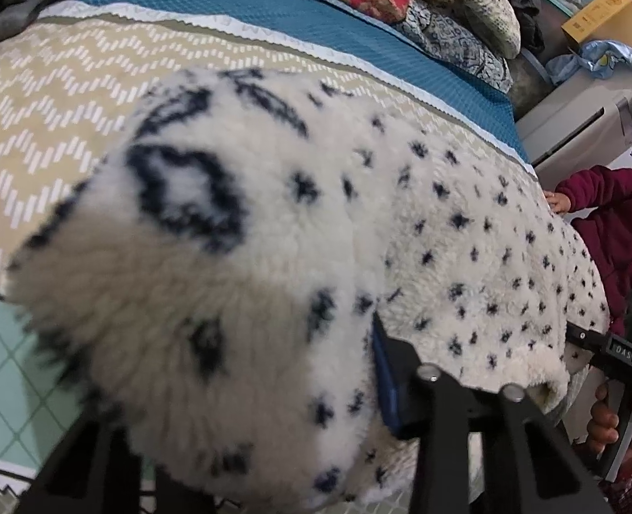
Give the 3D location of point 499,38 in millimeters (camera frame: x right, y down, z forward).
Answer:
(544, -630, 551)

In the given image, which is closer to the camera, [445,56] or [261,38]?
[261,38]

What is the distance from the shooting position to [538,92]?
70.2cm

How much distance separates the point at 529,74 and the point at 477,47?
11.31 inches

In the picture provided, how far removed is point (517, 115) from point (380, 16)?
2.243ft

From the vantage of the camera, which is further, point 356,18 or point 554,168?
point 554,168

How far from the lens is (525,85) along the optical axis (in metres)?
0.701

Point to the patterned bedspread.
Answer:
[20, 126]

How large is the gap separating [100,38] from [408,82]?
18.60 inches

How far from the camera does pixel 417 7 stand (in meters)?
0.502

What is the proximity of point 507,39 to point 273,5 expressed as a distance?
688 millimetres

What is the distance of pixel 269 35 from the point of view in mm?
300

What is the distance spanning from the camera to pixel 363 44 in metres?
0.422

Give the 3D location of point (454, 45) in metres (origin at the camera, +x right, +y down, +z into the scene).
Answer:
(0.375, -0.558, 0.569)

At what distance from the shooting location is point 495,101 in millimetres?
689

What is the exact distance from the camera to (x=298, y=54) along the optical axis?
29.8 cm

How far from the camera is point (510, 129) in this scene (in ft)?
2.221

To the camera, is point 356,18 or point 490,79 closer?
point 356,18
